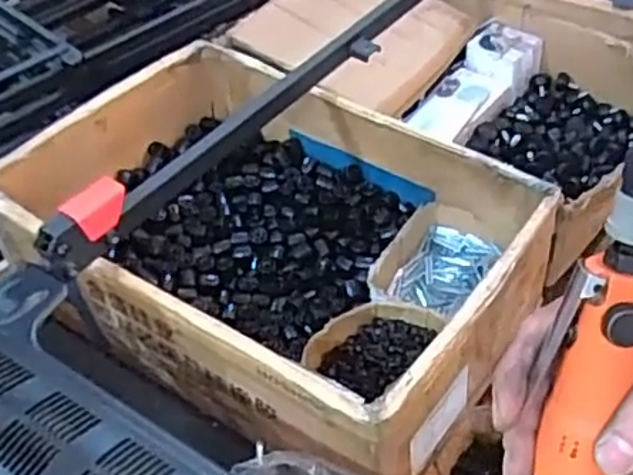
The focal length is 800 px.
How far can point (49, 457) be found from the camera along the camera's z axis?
1.934 ft

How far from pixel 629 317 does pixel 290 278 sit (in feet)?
2.13

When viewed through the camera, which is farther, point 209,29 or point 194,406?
point 209,29

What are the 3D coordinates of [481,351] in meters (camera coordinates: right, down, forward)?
(0.166, 0.115, 0.795)

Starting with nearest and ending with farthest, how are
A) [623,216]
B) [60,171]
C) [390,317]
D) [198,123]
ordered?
[623,216], [390,317], [60,171], [198,123]

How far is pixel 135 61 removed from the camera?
1.79 m

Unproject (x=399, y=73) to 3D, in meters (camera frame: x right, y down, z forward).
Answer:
(0.118, -0.232, 1.131)

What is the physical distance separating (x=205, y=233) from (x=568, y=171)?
47.9cm

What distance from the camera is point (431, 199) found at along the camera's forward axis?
964mm

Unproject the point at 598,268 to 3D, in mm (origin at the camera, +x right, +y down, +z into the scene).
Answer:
(125, 14, 342)

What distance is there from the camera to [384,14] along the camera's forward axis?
100.1 cm

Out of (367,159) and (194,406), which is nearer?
(194,406)

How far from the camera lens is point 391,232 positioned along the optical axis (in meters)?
0.96

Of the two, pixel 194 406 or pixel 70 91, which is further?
pixel 70 91

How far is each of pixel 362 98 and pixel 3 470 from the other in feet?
2.26

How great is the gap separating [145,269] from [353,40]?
1.183 ft

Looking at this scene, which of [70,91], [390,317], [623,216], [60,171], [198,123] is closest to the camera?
[623,216]

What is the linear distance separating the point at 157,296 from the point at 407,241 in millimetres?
309

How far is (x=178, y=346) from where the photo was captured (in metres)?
0.79

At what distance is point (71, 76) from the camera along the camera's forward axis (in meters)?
1.71

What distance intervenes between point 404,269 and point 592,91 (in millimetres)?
413

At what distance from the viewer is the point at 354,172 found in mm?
1009

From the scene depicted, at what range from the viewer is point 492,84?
3.652 ft
